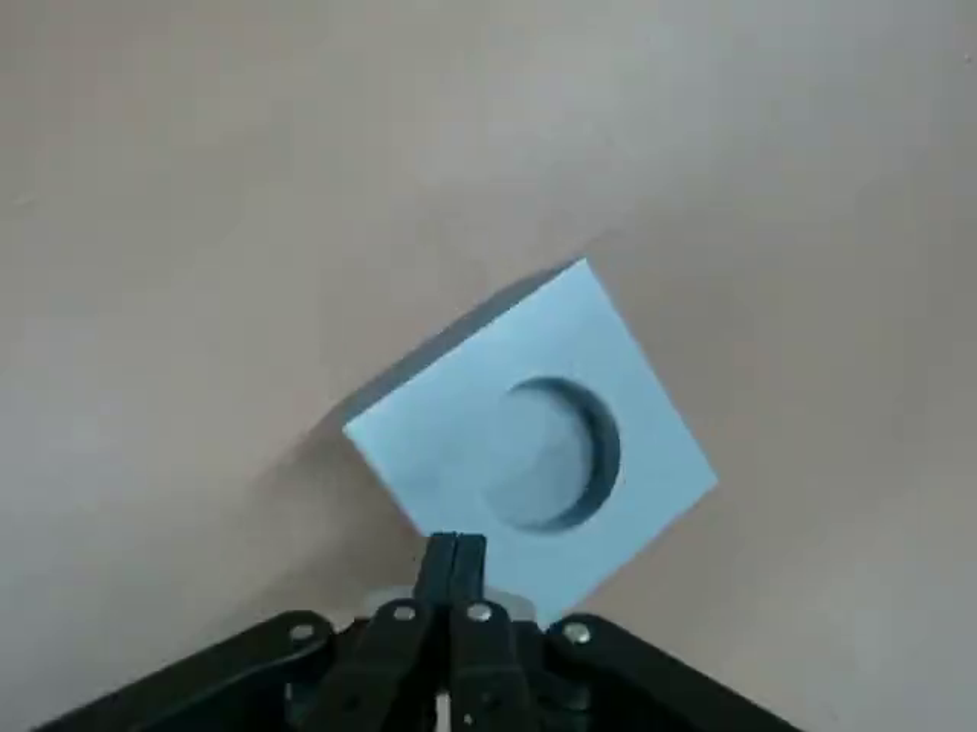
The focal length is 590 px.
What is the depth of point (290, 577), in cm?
24.4
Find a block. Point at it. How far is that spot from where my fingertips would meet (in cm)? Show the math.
Where the fingertips would meet: at (459, 566), depth ≈ 15.6 cm
Block: at (527, 430), depth ≈ 19.6 cm
Ahead = object depth - fingertip depth = 19.6 - 15.6 = 4.0 cm
Right of the fingertips ≈ 2.0 cm
Down from the fingertips ≈ -3.2 cm
Total distance = √(ahead² + right² + down²) = √(4.0² + 2.0² + (-3.2)²) = 5.5 cm
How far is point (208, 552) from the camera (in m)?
0.24
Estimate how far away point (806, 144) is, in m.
0.29
